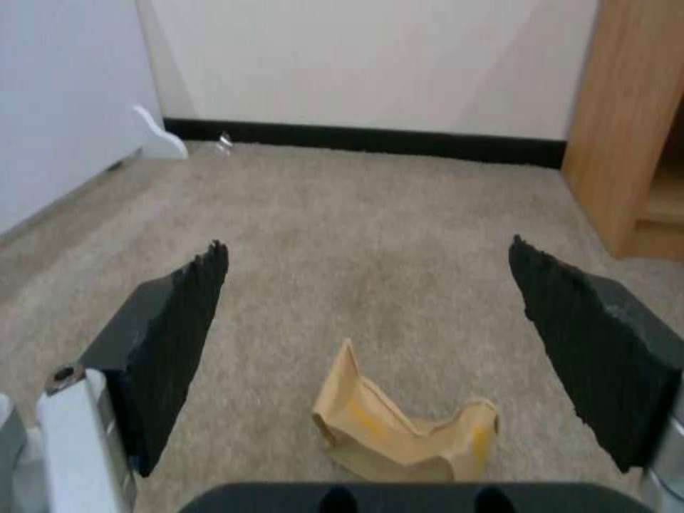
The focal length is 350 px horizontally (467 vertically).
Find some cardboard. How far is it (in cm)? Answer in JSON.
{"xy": [374, 440], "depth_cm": 32.0}
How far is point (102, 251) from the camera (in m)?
0.66
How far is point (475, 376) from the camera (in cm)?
43.9
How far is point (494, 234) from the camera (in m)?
0.67
